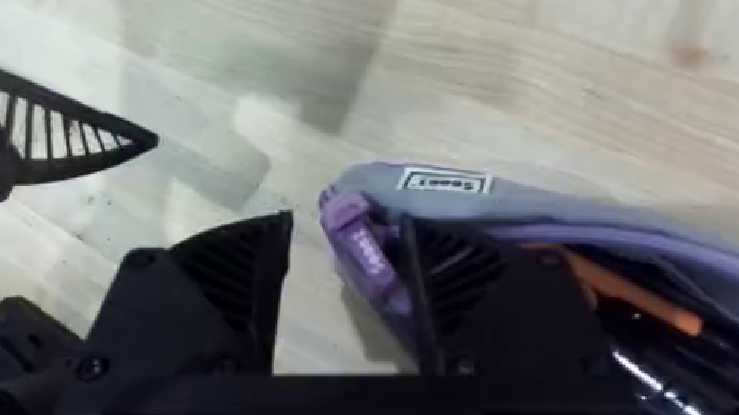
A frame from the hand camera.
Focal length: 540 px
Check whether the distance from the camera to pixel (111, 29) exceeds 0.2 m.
yes
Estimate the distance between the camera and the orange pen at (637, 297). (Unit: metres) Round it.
Estimated at 0.23 m.
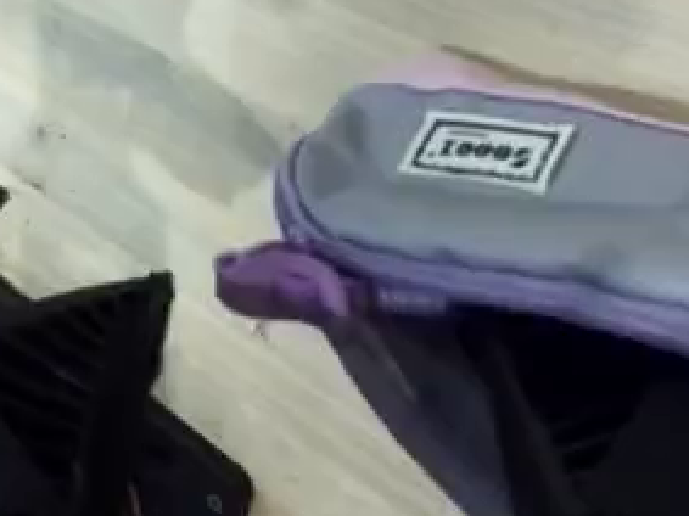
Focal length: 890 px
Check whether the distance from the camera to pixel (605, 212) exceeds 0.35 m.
no
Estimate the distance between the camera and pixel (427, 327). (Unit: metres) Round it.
Estimated at 0.20 m.
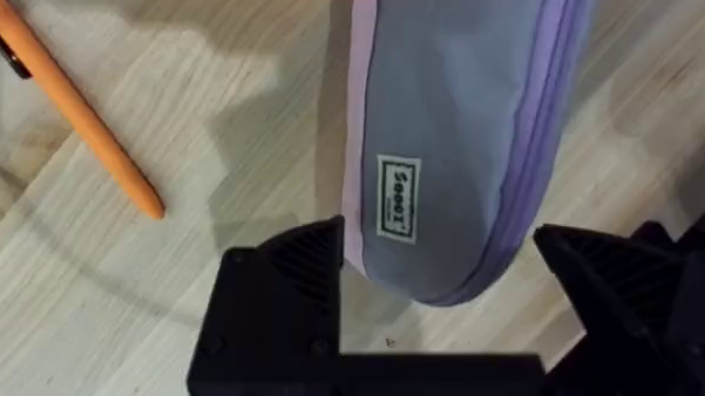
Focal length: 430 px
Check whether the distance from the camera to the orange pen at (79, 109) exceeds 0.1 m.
yes
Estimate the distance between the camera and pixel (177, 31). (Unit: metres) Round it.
Estimated at 0.20 m.
